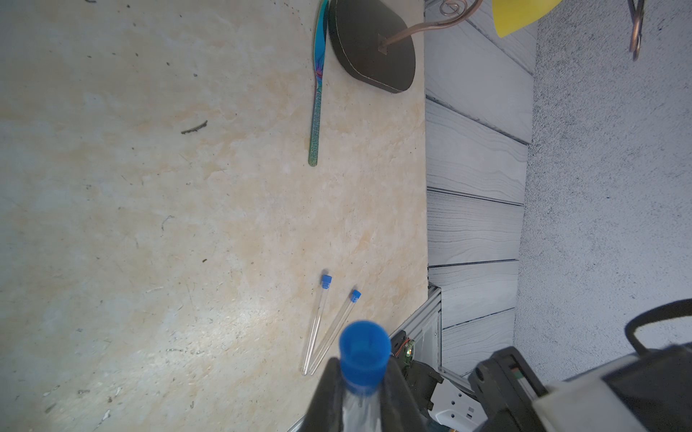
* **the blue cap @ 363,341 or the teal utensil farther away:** the teal utensil
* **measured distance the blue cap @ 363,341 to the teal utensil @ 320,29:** 42.0 centimeters
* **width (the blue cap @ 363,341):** 1.5 centimeters
